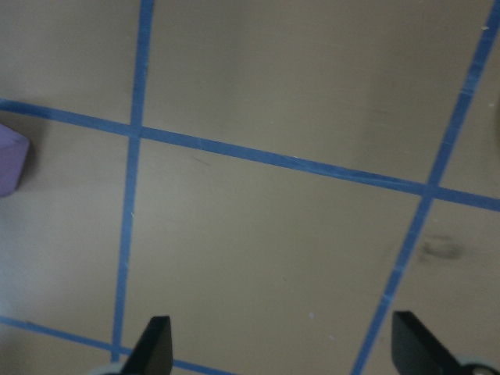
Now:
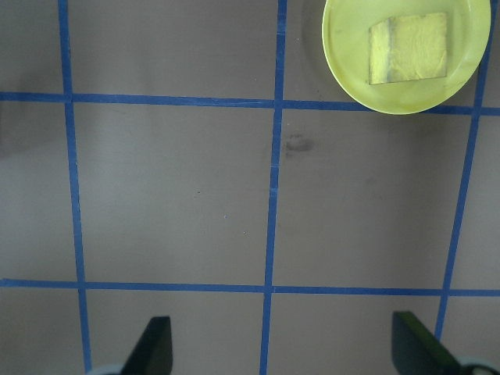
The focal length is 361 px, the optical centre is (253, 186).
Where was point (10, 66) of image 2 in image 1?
[63, 74]
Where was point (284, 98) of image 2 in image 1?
[441, 185]
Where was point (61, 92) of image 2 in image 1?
[127, 122]
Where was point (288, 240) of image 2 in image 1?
[390, 358]
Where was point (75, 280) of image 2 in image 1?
[109, 341]
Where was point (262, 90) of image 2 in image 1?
[412, 168]
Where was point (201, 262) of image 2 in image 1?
[270, 358]
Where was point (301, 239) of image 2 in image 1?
hidden
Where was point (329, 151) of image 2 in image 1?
[483, 266]
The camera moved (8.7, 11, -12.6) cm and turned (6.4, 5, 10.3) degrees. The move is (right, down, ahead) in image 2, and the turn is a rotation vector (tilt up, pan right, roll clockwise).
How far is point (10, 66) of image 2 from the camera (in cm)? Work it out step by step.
Same point in image 1: (63, 74)
Lens distortion: small
Without the rotation = (63, 74) rotated by (-6.4, -5, -10.3) degrees = (12, 151)
Disparity in y = 151 - 66 = 85 px
Pixels from centre = 151 - 186 = -35 px
Depth = (focal length * move down - pixels from centre * move ahead) / disparity = (361 * 11 - (-35) * (-12.6)) / 85 = (3971 - 441) / 85 = 3530 / 85 = 41.5 cm
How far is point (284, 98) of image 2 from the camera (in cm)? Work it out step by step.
Same point in image 1: (441, 185)
Lens distortion: small
Without the rotation = (441, 185) rotated by (-6.4, -5, -10.3) degrees = (403, 195)
Disparity in x = 403 - 284 = 119 px
Pixels from centre = 403 - 253 = 150 px
Depth = (focal length * move right - pixels from centre * move ahead) / disparity = (361 * 8.7 - 150 * (-12.6)) / 119 = (3140.7 - (-1890)) / 119 = 5030.7 / 119 = 42.3 cm
